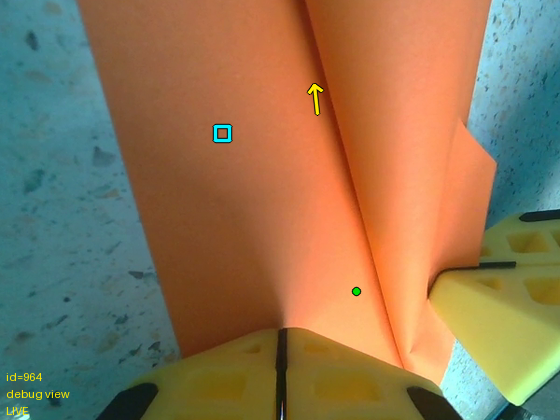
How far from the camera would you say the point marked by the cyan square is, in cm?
6.2
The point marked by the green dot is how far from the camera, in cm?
10.5
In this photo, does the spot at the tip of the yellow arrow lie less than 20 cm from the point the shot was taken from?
yes
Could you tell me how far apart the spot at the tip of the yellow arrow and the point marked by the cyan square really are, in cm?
2.1
